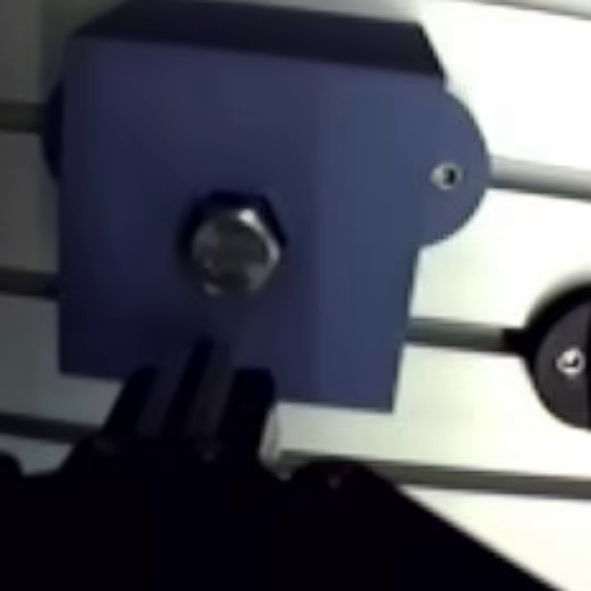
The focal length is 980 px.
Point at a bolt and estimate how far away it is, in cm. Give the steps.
Pixel: (235, 245)
Edge pixels: (234, 197), (234, 294)
Span in pixels = 294 - 197 = 97 px
True span: about 1.9 cm
Distance from the camera = focal length * true span / span in pixels = 980 * 1.9 / 97 = 19.2 cm
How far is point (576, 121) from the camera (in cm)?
25.9
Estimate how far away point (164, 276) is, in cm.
19.9
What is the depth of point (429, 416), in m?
0.294
